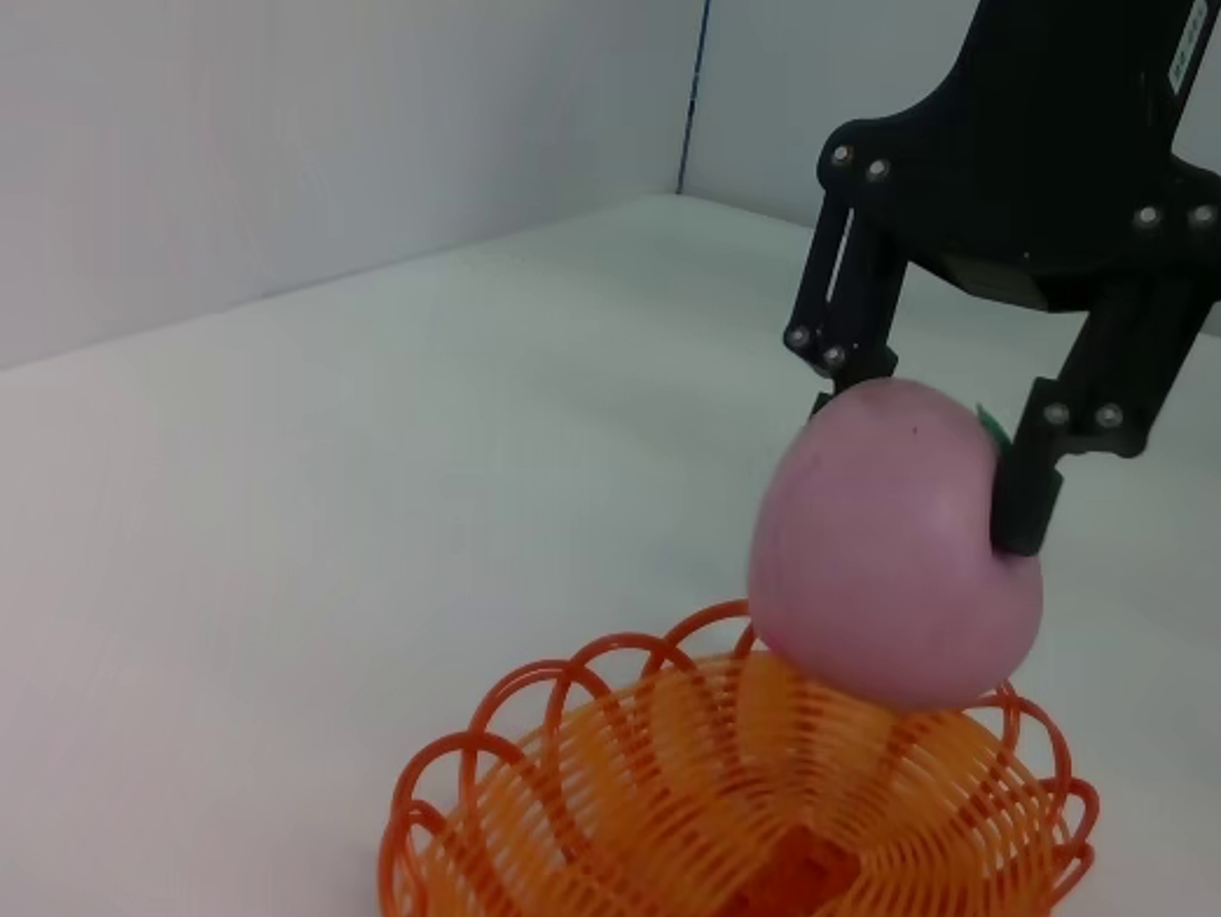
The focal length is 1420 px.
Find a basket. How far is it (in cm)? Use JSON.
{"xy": [719, 803], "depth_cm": 32.4}
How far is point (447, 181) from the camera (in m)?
0.703
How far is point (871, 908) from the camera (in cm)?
30.6
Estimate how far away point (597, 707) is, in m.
0.317
